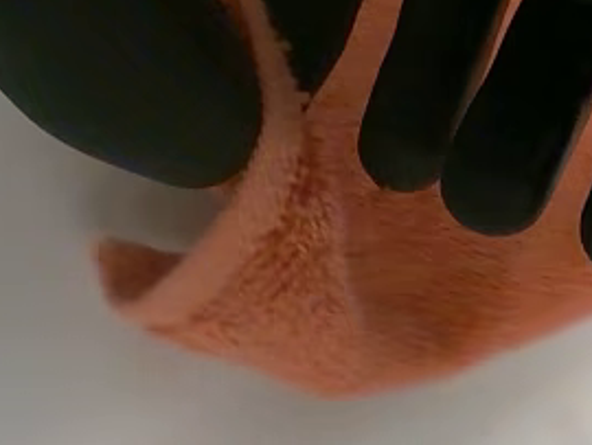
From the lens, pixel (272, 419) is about 203 mm away.
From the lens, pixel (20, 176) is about 192 mm away.
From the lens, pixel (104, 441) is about 193 mm away.
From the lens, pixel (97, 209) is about 196 mm away.
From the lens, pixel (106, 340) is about 195 mm away.
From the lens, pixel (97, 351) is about 194 mm away.
